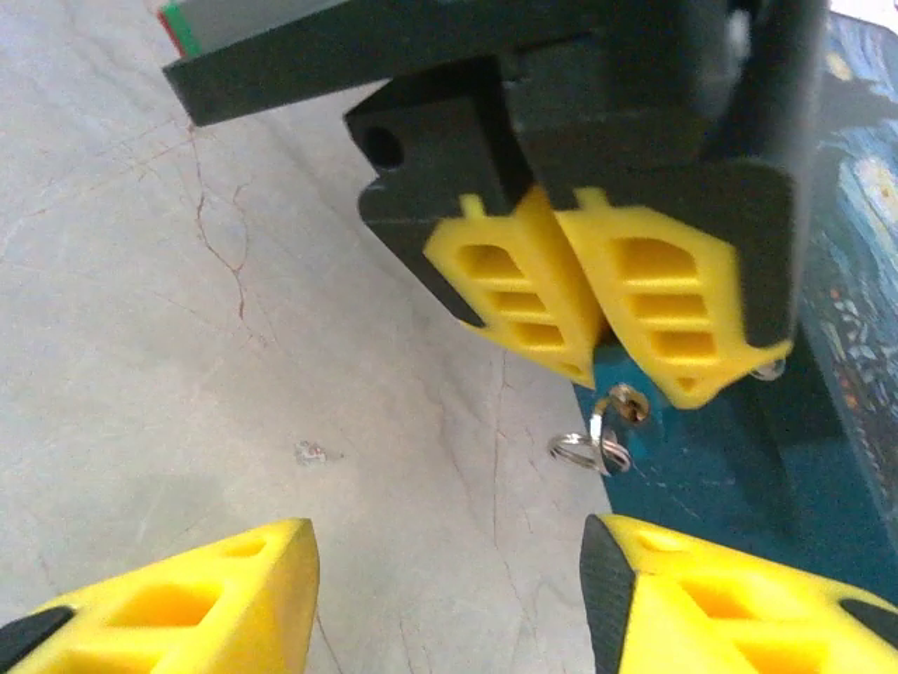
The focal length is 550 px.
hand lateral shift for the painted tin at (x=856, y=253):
Right 0.096 m.
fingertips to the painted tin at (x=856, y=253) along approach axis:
0.057 m.
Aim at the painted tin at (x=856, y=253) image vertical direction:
Up.
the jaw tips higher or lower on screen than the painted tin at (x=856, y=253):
Lower.
